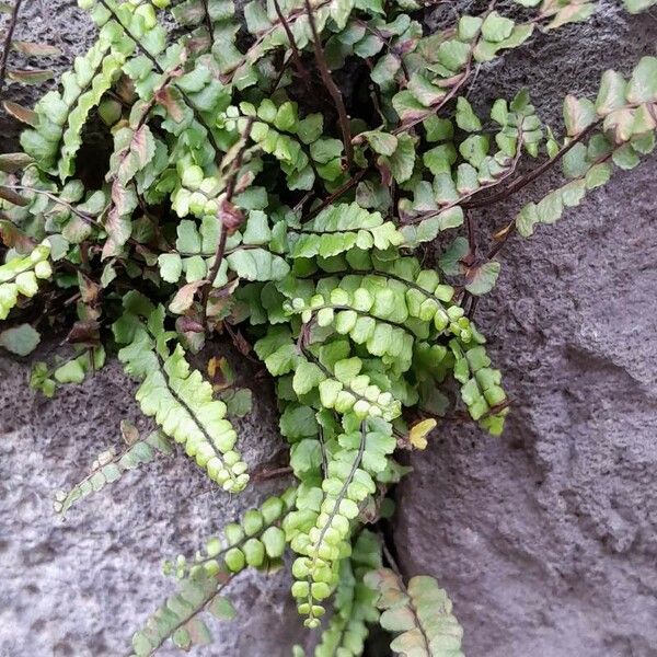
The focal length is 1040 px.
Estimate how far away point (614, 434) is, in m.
0.26
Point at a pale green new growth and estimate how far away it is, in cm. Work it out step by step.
Pixel: (113, 469)
Endpoints: (54, 506), (165, 436)
Size in the image = sqrt((165 - 54)^2 + (506 - 436)^2) = 131 px
Physical size ≈ 3.0 cm
Depth = focal length * physical size / size in the image = 1040 * 3.0 / 131 = 23.8 cm
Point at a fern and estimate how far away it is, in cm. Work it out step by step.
Pixel: (176, 392)
Endpoints: (124, 298), (238, 491)
Size in the image = sqrt((238 - 124)^2 + (491 - 298)^2) = 224 px
Physical size ≈ 4.9 cm
Depth = focal length * physical size / size in the image = 1040 * 4.9 / 224 = 22.8 cm
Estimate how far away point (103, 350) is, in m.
0.26
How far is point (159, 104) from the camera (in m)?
0.23
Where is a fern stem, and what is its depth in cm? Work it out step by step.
Pixel: (336, 508)
Endpoints: (310, 615), (362, 421)
Size in the image = sqrt((362 - 310)^2 + (615 - 421)^2) = 201 px
Physical size ≈ 4.4 cm
Depth = focal length * physical size / size in the image = 1040 * 4.4 / 201 = 22.8 cm
